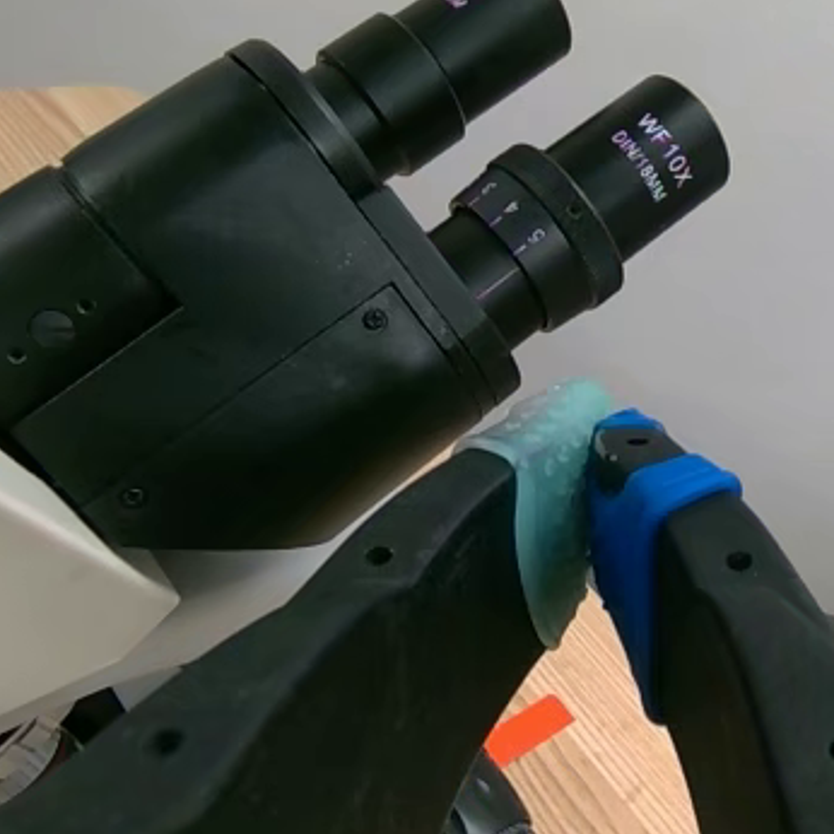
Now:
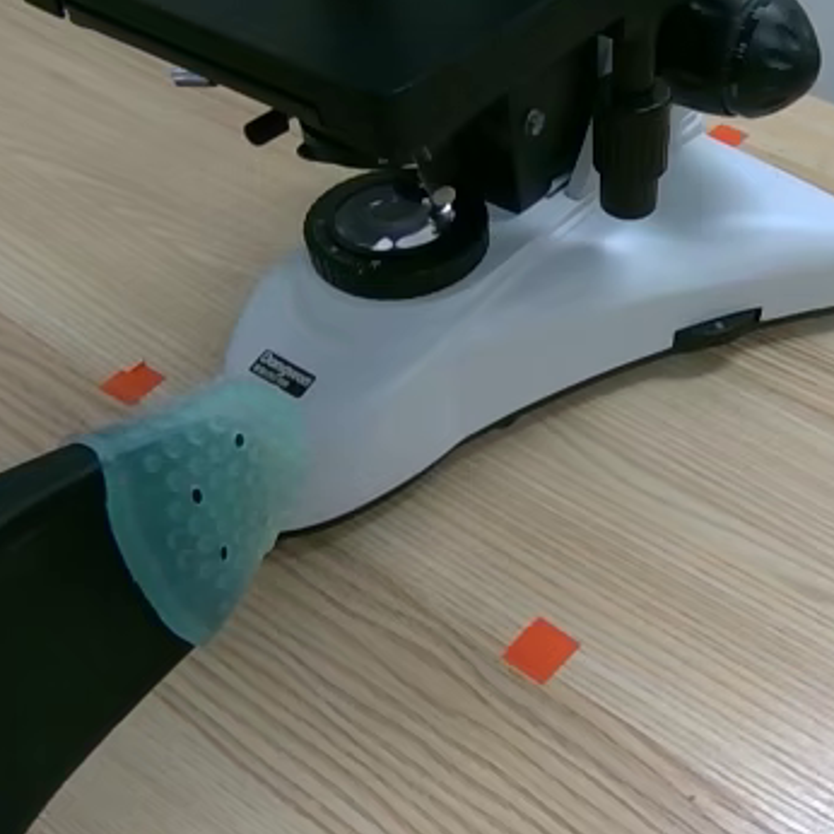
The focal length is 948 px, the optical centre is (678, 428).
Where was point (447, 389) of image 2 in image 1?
out of view
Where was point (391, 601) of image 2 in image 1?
out of view
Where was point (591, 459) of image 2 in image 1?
out of view
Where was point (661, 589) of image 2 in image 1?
out of view
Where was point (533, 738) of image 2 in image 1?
out of view
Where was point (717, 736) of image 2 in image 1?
out of view
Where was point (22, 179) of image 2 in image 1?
out of view
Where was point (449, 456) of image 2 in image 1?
out of view
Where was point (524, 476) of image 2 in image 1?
out of view
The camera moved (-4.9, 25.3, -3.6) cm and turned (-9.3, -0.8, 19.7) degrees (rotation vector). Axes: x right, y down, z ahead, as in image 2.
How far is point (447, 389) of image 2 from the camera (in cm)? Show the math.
Match in image 1: out of view, so can't triangulate
Estimated depth ≈ 33.7 cm
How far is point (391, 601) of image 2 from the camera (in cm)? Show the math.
Match in image 1: out of view, so can't triangulate
Estimated depth ≈ 33.4 cm
